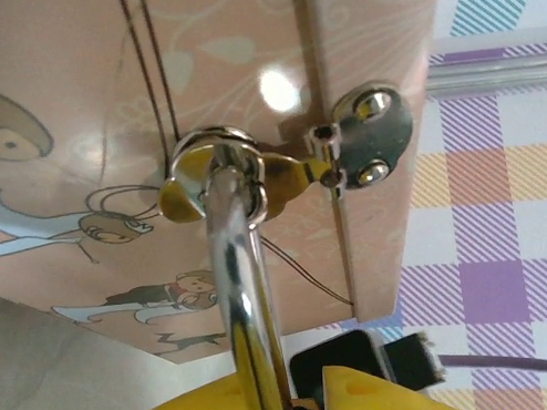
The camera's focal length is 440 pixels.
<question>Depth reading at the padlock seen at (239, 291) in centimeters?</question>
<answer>5.2</answer>
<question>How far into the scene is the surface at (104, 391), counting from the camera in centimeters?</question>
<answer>18.4</answer>
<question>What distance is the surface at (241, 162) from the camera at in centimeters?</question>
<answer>6.1</answer>
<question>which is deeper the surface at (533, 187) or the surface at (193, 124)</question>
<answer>surface at (533, 187)</answer>
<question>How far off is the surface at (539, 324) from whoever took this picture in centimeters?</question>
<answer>57.7</answer>
